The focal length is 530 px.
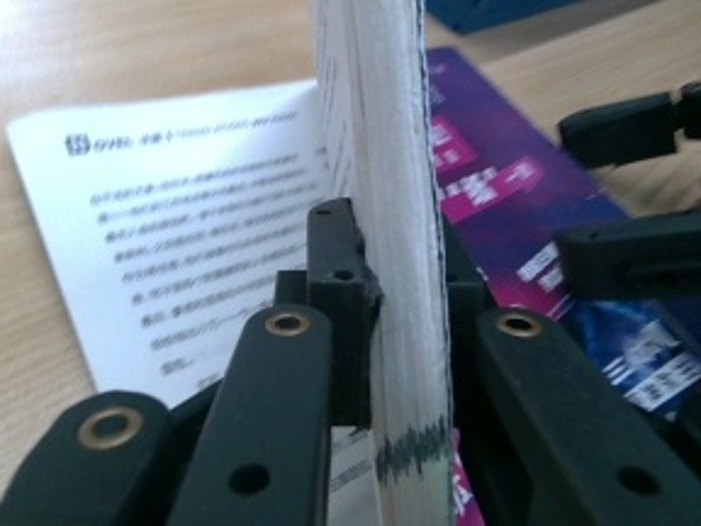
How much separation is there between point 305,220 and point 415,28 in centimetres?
9.6

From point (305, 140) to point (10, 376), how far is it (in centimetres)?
11.5

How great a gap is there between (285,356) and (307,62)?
0.174 m

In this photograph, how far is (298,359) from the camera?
68 millimetres

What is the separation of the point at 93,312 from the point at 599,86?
252 millimetres

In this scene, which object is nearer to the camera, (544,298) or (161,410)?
(161,410)

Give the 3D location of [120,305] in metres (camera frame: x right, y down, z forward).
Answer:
(-0.058, 0.011, 0.132)

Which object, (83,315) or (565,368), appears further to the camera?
(83,315)

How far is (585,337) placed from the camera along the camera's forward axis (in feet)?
0.500

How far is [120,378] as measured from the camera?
12.2 cm

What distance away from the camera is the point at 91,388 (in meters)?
0.119

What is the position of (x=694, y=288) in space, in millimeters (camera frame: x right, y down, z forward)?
(89, 7, 138)

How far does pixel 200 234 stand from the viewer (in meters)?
0.151

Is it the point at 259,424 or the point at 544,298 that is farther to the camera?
the point at 544,298

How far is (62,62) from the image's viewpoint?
0.179 m

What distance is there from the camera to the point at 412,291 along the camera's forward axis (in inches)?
3.00

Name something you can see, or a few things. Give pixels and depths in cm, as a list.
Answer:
- white printed sheet (188, 227): 15.2 cm

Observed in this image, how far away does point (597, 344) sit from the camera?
15.2 centimetres
